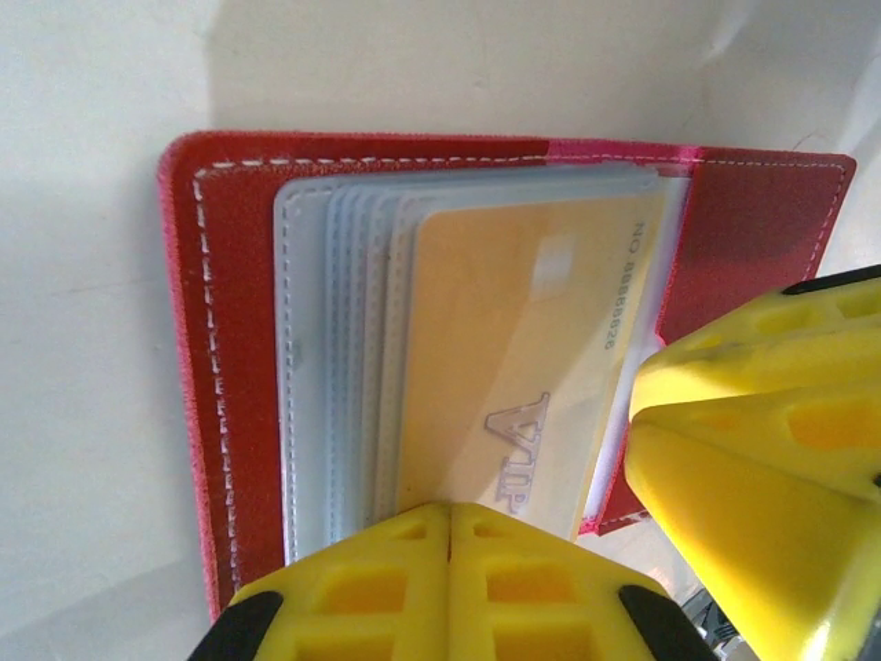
the red card holder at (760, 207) forward distance from tips along the gripper's pointing direction: 2.4 inches
gripper-frame in-plane fingertip move to the red card holder: 3.0 inches right / 1.7 inches up
